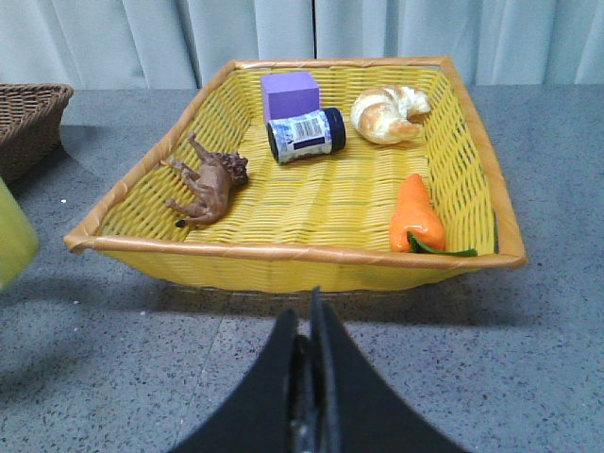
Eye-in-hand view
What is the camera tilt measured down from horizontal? About 36 degrees.
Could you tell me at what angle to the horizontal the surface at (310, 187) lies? About 2 degrees.
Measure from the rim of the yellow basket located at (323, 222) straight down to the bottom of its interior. About 7.0 cm.
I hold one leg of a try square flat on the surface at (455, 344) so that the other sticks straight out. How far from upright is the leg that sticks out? About 0 degrees.
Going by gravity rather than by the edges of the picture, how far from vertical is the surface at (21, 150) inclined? About 24 degrees.
